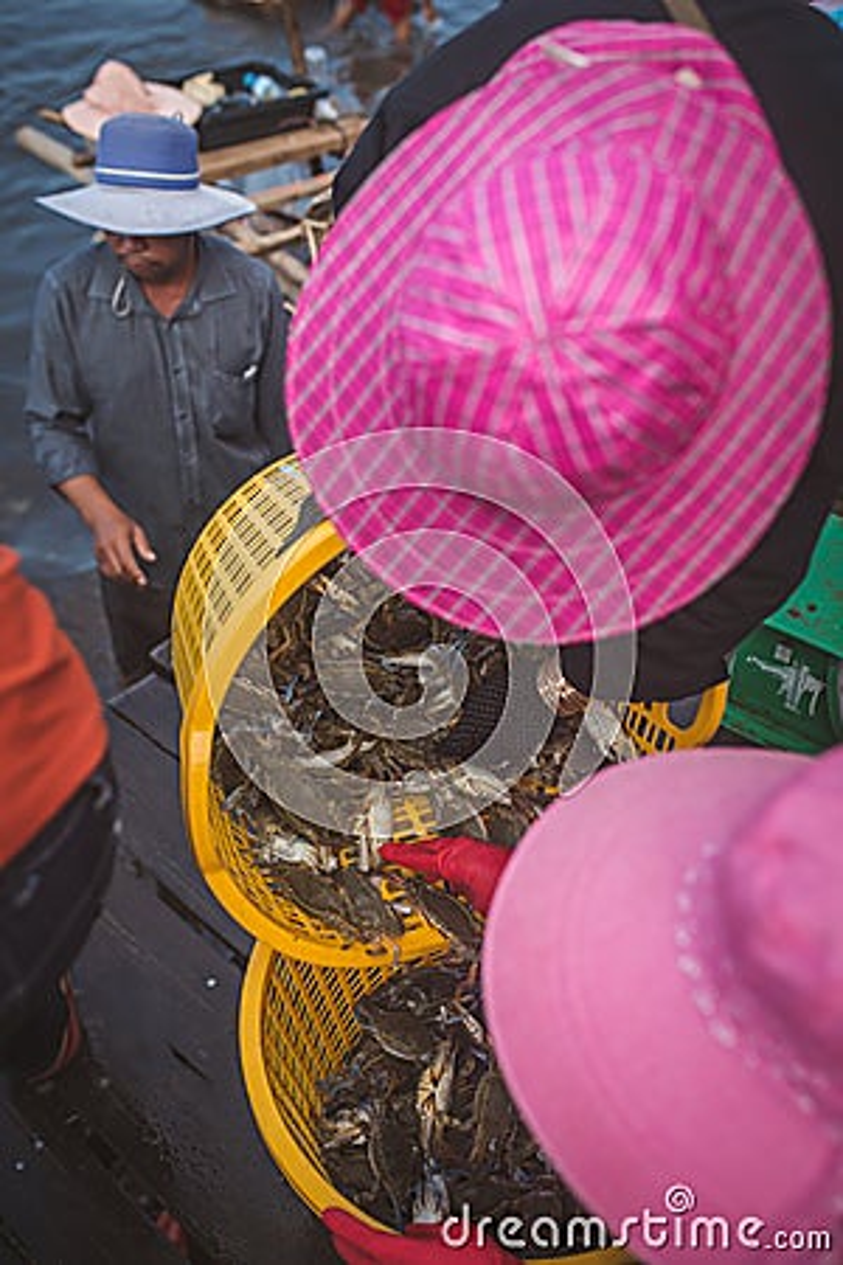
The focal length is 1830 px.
the pink striped sun hat near (569, 338) further from lens than the yellow plastic basket near (214, 656)
(Y/N)
=> N
What's the 3D distance the red glove near (453, 864) to the yellow plastic basket near (214, 656) in cm?
=> 29 cm
how far between the pink striped sun hat near (569, 338) and the spot at (175, 1049)
I need it in cm.
=> 85 cm
What depth does the camera see the spot at (279, 676) at in cm?
=> 163 cm
When you look at this photo, can you tell me which of the two, the spot at (594, 602) or the red glove near (453, 864), is positioned farther away from the camera that took it?
=> the red glove near (453, 864)
What's the 3D distance the spot at (279, 676) to the spot at (594, 602) in cm?
=> 44 cm
I need to know which of the spot at (175, 1049) and the spot at (476, 274) is farther from the camera.
=> the spot at (175, 1049)
